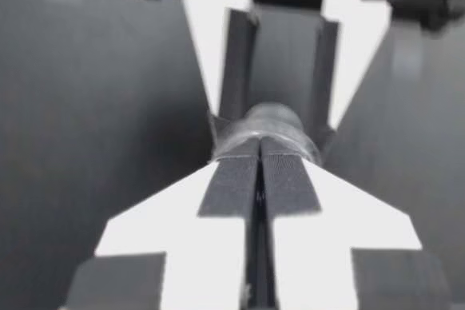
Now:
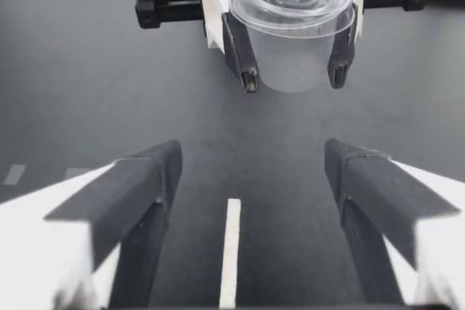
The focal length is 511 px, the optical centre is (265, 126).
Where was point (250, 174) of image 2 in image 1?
[265, 7]
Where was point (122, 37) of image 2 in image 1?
out of view
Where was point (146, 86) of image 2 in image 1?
out of view
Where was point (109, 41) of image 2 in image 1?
out of view
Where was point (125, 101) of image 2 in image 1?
out of view
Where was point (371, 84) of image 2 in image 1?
out of view
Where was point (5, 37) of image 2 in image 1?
out of view
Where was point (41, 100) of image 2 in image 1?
out of view
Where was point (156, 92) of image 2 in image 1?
out of view
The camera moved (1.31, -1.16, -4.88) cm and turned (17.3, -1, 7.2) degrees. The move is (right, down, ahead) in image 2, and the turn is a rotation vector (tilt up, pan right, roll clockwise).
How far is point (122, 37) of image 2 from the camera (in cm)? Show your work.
Match in image 1: out of view, so can't triangulate
Estimated depth ≈ 48.5 cm
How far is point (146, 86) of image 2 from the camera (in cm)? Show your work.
Match in image 1: out of view, so can't triangulate
Estimated depth ≈ 43.6 cm
